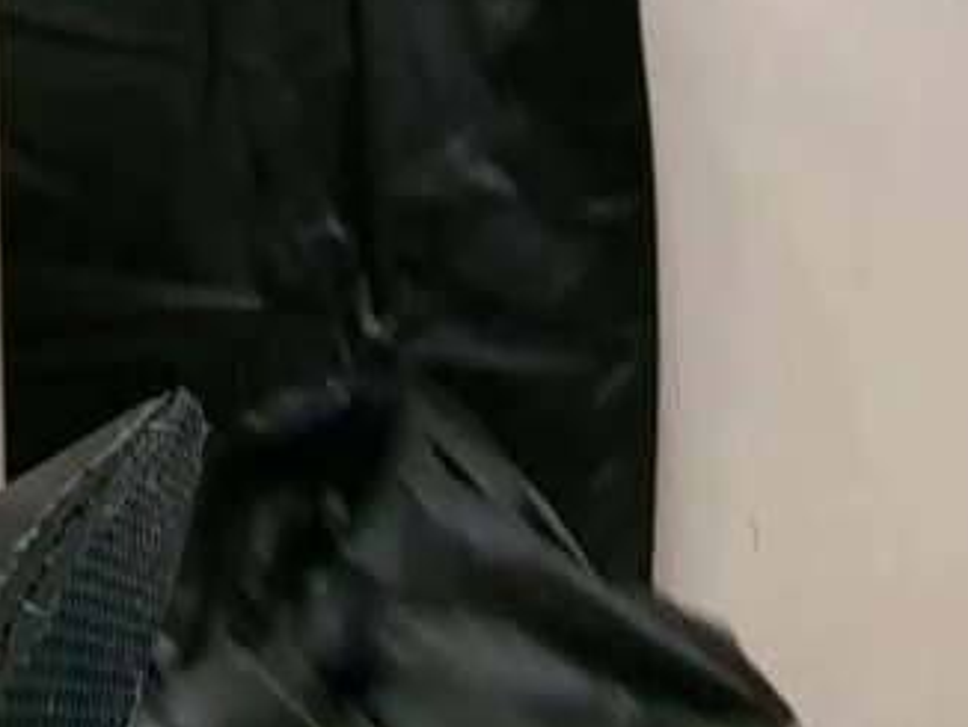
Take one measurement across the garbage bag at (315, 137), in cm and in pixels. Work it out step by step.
Real span ≈ 29.0 cm
Opposite edges: (1, 137), (648, 137)
Span in the image = 648 − 1 = 647 px
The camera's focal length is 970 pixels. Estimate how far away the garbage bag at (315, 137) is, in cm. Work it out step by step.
Distance from the camera = focal length × real span / span in the image = 970 × 29.0 / 647 = 43.5 cm
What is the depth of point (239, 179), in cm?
47.1
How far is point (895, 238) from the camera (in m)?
0.479
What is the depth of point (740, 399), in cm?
49.4
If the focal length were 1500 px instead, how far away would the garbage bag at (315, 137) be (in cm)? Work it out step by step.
Distance from the camera = focal length × real span / span in the image = 1500 × 29.0 / 647 = 67.2 cm
